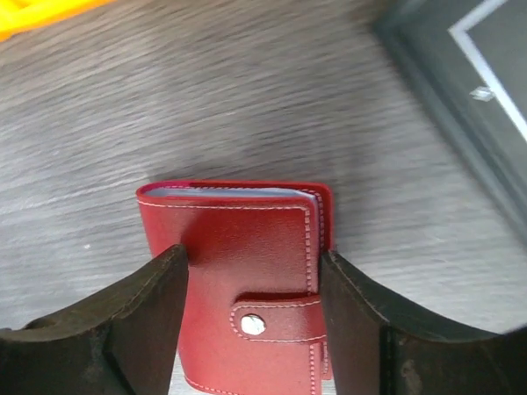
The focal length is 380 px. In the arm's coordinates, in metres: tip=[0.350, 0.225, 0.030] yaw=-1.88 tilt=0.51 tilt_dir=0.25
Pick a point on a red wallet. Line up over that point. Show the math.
Red wallet: at (251, 227)
Spot straight below the gripper: (252, 254)
Gap right in the picture: about 0.001 m
Gap up in the picture: about 0.015 m
Picture right, in the arm's axes = (cos(yaw), sin(yaw)) = (cos(-1.88), sin(-1.88)) = (-0.304, -0.953)
Picture up, in the arm's axes = (-sin(yaw), cos(yaw)) = (0.953, -0.304)
Move = gap right * picture right + gap up * picture up = 0.001 * (-0.304, -0.953) + 0.015 * (0.953, -0.304) = (0.014, -0.006) m
New position = tip + move = (0.350, 0.225) + (0.014, -0.006) = (0.364, 0.219) m
Length of the move = sqrt(0.014^2 + (-0.006)^2) = 0.015 m
Already lined up (within 0.02 m)? 0.015 < 0.02, so yes
